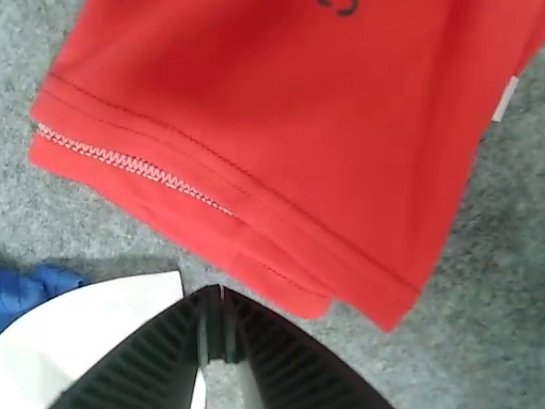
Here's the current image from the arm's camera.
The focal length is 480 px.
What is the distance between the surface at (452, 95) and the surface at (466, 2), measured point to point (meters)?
0.029 meters.

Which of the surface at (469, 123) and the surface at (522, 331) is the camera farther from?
The surface at (522, 331).

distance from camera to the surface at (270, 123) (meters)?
0.169 meters.

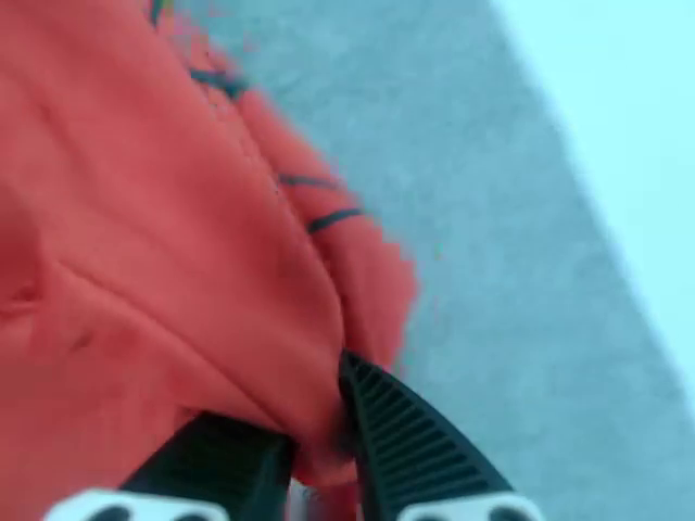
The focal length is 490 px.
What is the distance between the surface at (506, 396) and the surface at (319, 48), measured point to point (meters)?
0.179 meters.

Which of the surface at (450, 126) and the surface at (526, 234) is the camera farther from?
The surface at (526, 234).

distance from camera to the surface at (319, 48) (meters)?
0.178 meters.

